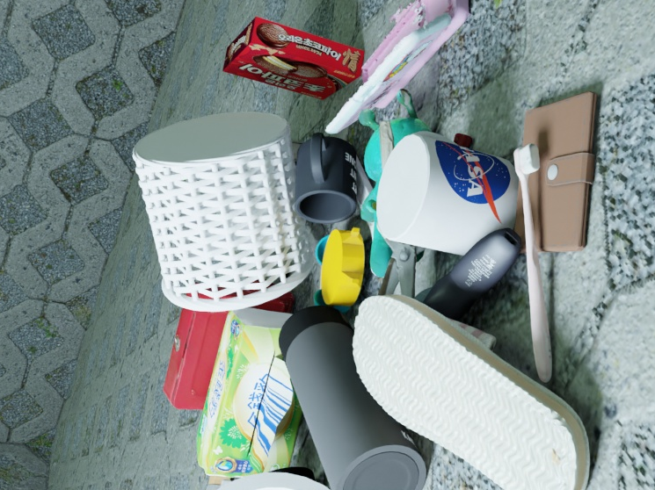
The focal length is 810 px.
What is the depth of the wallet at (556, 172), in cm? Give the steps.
Opposite edges: (562, 99), (557, 252)
Physical size ≈ 12.0 cm
Apparent size = √((562 - 557)² + (252 - 99)²) = 153 px
Depth = focal length × physical size / apparent size = 810 × 12.0 / 153 = 63.5 cm
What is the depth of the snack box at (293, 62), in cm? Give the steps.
Opposite edges: (232, 41), (358, 78)
Physical size ≈ 17.9 cm
Apparent size = √((358 - 232)² + (78 - 41)²) = 131 px
Depth = focal length × physical size / apparent size = 810 × 17.9 / 131 = 110.7 cm
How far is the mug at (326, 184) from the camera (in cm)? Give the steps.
Opposite edges: (322, 132), (322, 224)
Physical size ≈ 10.6 cm
Apparent size = 224 - 132 = 92 px
Depth = focal length × physical size / apparent size = 810 × 10.6 / 92 = 93.3 cm
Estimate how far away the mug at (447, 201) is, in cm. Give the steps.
Opposite edges: (376, 193), (518, 194)
Physical size ≈ 12.3 cm
Apparent size = √((518 - 376)² + (194 - 193)²) = 142 px
Depth = focal length × physical size / apparent size = 810 × 12.3 / 142 = 70.2 cm
